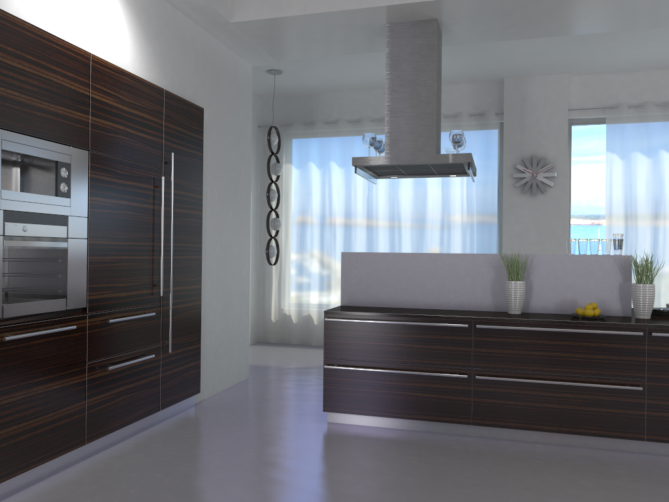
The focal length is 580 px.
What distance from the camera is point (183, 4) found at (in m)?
4.48

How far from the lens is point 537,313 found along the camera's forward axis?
4.37m

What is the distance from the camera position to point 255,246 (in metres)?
8.17

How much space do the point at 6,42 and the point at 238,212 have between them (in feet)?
9.54

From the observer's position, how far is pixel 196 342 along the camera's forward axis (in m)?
4.81

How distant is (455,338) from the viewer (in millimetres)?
4108

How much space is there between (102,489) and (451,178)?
565 centimetres

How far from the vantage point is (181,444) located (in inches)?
153

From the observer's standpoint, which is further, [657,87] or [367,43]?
[657,87]

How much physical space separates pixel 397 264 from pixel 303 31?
2.17 metres

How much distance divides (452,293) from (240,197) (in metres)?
2.35

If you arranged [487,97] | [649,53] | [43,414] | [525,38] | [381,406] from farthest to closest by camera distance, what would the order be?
1. [487,97]
2. [649,53]
3. [525,38]
4. [381,406]
5. [43,414]

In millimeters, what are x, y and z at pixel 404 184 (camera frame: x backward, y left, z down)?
(-7666, -929, -886)

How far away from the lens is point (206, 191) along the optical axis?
5063 millimetres

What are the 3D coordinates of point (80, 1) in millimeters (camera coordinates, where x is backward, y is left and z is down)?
(-3540, 1555, -1523)

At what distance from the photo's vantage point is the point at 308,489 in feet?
10.4

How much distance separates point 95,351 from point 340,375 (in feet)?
5.65

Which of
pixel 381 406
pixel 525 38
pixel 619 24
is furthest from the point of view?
pixel 525 38

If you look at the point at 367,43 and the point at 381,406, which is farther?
the point at 367,43

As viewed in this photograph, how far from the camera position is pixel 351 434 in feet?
13.6

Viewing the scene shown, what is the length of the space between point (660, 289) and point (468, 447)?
14.0 feet

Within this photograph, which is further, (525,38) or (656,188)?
(656,188)

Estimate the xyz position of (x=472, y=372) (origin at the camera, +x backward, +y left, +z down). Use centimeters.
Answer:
(-407, -97, 85)
